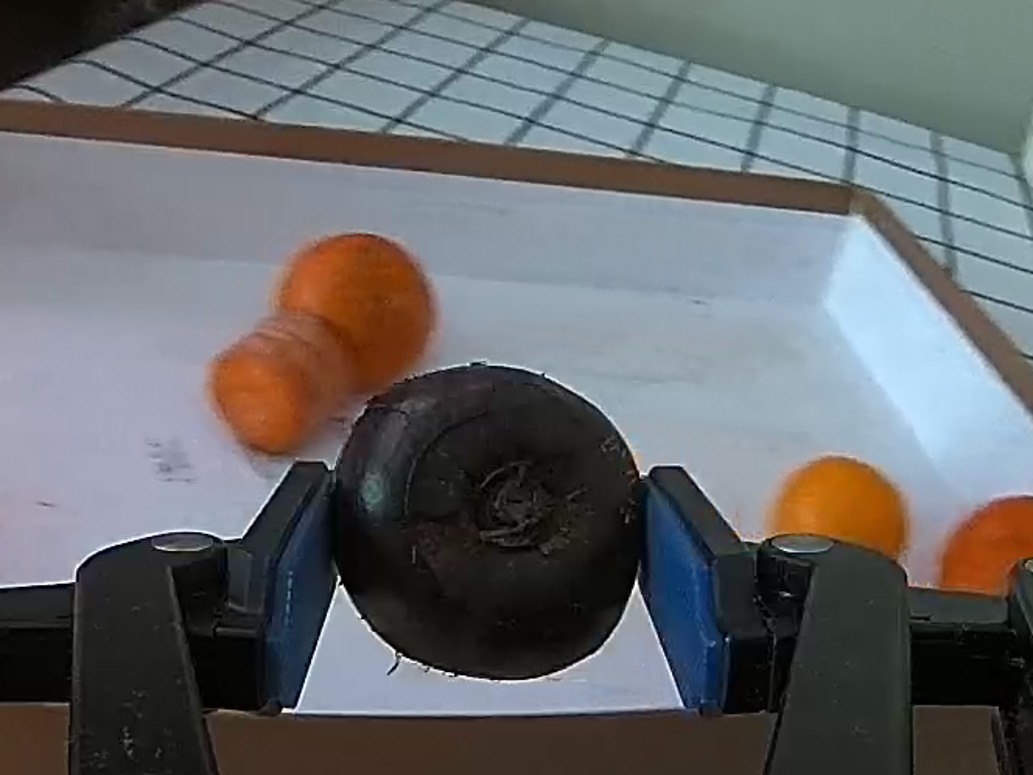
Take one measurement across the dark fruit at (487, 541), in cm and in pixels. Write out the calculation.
Physical size ≈ 3.8 cm
Endpoints: (487, 366), (487, 677)
Size in the image = 677 − 366 = 311 px
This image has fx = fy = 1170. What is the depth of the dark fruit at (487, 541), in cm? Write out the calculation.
Depth = focal length × physical size / size in the image = 1170 × 3.8 / 311 = 14.3 cm
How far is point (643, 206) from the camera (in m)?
0.362
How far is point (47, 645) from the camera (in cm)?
8.9
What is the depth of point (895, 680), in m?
0.077
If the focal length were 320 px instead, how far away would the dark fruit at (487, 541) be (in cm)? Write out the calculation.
Depth = focal length × physical size / size in the image = 320 × 3.8 / 311 = 3.9 cm
